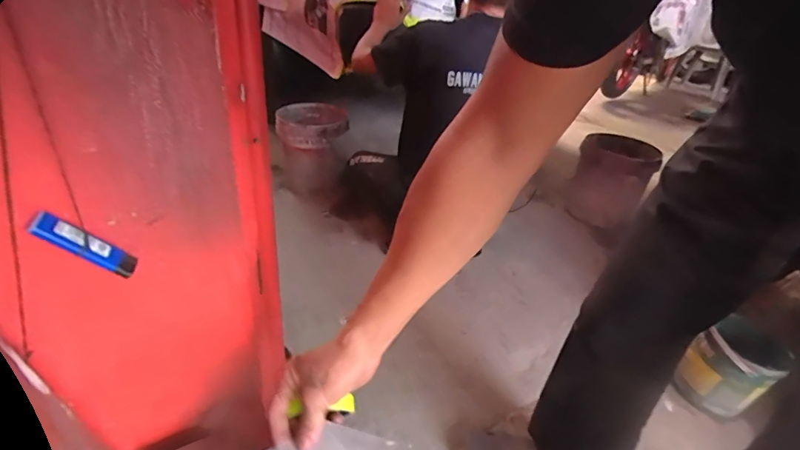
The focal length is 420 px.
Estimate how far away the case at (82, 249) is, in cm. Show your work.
Edges: (32, 219), (135, 269)
Physical span ≈ 9.5 cm
Apparent span = sqrt((135 - 32)^2 + (269 - 219)^2) = 114 px
Depth = focal length * physical span / apparent span = 420 * 9.5 / 114 = 35.0 cm
